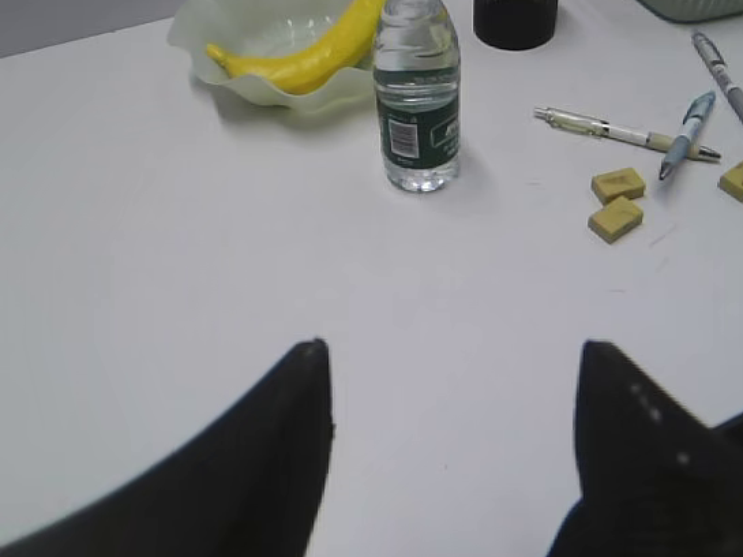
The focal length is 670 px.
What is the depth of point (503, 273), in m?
0.440
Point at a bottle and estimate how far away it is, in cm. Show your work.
Location: (416, 55)
Endpoints: (374, 67), (458, 67)
Size in the image = 458 - 374 = 84 px
Physical size ~ 5.4 cm
Distance = focal length * physical size / size in the image = 670 * 5.4 / 84 = 43.1 cm
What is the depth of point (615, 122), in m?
0.542
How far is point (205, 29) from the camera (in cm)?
59.0
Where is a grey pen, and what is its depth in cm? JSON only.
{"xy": [704, 45], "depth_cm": 60.0}
